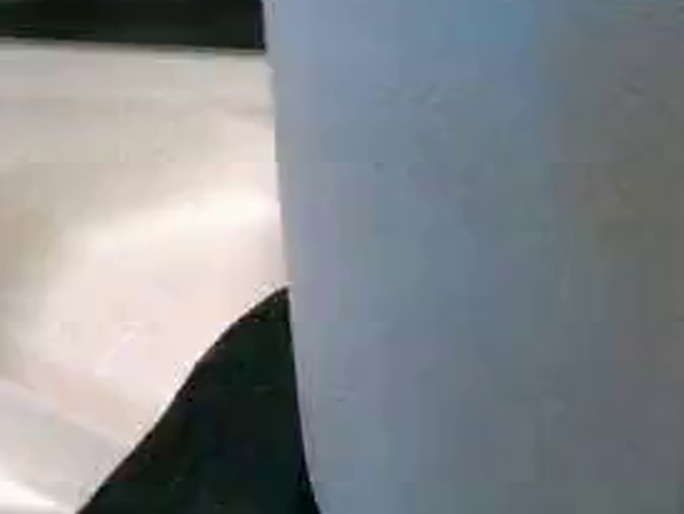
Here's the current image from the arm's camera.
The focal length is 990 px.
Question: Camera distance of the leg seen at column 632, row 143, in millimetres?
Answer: About 48mm from the camera.

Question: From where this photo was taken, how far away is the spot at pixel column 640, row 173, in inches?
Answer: Looks like 1.9in.

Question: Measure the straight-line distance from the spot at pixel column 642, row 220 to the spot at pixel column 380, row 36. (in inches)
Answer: Looks like 0.7in.

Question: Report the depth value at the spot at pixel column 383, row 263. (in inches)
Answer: Roughly 2.3in from the viewpoint.

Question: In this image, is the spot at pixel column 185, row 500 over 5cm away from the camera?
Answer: Yes.

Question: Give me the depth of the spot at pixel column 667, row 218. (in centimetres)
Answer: It's 5.0cm away.

